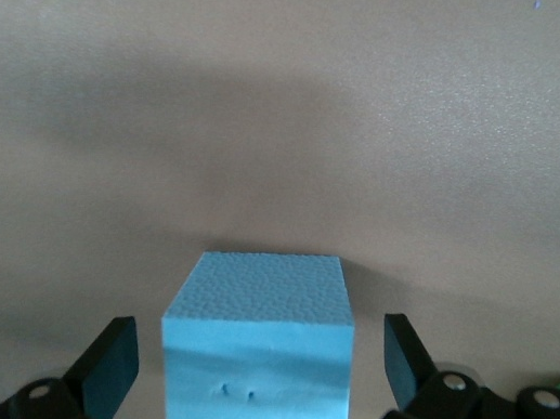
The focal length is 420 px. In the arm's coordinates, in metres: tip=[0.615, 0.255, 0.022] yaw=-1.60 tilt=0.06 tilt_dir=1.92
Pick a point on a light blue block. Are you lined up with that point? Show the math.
Light blue block: pixel (258, 325)
Going straight down, the gripper lands at: (260, 323)
Error right in the image ~ 0.004 m
Error up in the image ~ 0.017 m
Image right, in the arm's axes = (cos(yaw), sin(yaw)) = (cos(-1.60), sin(-1.60)) = (-0.029, -1.000)
Image up, in the arm's axes = (-sin(yaw), cos(yaw)) = (1.000, -0.029)
Move = error right * image right + error up * image up = 0.004 * (-0.029, -1.000) + 0.017 * (1.000, -0.029) = (0.017, -0.004) m
Goal = tip + move = (0.615, 0.255) + (0.017, -0.004) = (0.632, 0.251) m
Distance to move = sqrt(0.017**2 + (-0.004)**2) = 0.017 m
Lined up (within 0.02 m)? 0.017 < 0.02, so yes
